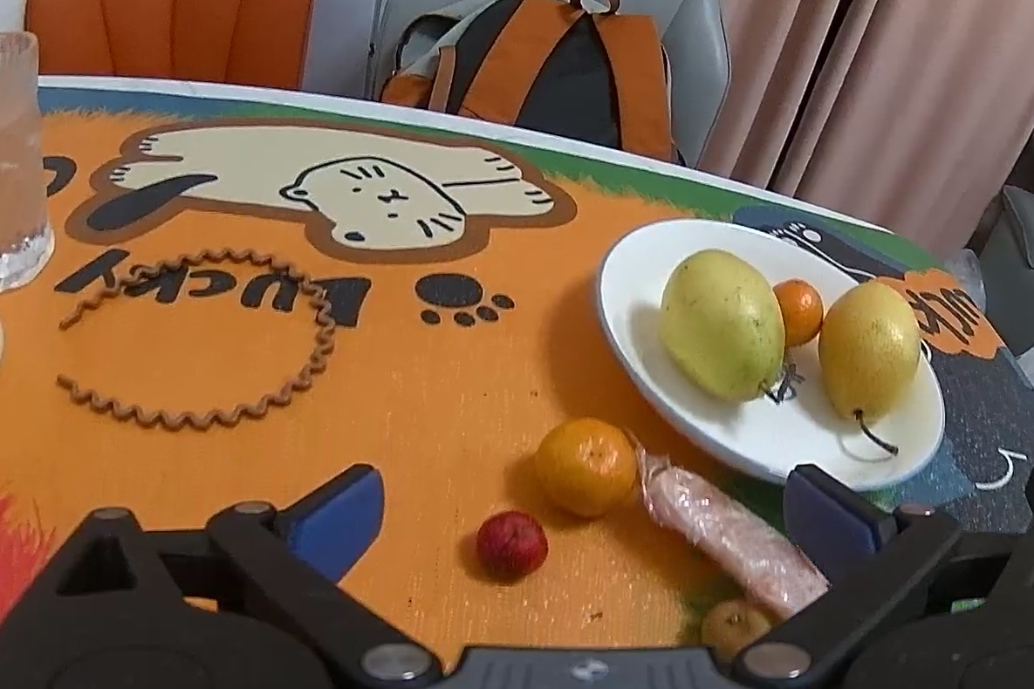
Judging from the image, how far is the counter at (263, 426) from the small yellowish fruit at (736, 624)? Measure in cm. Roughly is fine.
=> Approximately 21 cm
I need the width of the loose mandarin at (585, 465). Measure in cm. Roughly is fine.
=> Approximately 4 cm
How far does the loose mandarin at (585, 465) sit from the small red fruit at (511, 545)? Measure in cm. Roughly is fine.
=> Approximately 4 cm
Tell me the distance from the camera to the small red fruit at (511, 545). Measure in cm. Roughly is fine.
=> Approximately 22 cm
